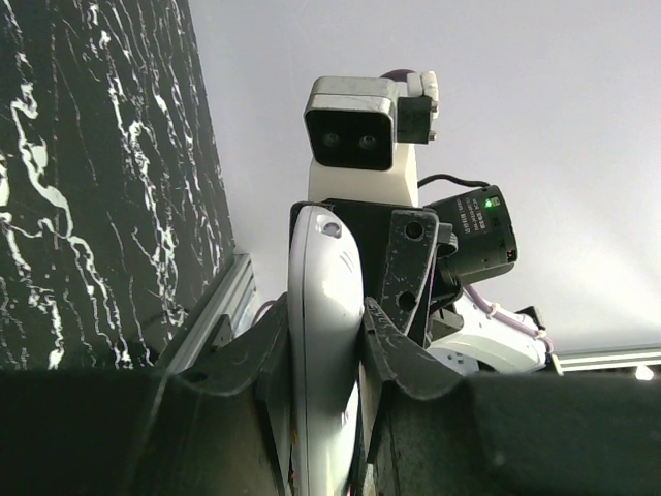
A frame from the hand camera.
what is distance of point (66, 328) to the camera
Answer in a sentence. Answer: It's roughly 0.266 meters from the lens.
Is the separation between point (303, 146) and the camera under 0.37 meters? Answer yes or no. Answer: no
Straight-line distance, point (303, 146) to point (66, 328)? Answer in a sentence. Answer: It's about 0.511 meters.
How far off is point (190, 17) from whoever took this picture? Answer in a sentence. Answer: Point (190, 17) sits about 0.569 meters away.
depth from camera for point (448, 209)
Tell me briefly. Answer: 0.274 meters or so.
Depth estimate for point (310, 37), please. Tell me briefly. Answer: Close to 0.641 meters.
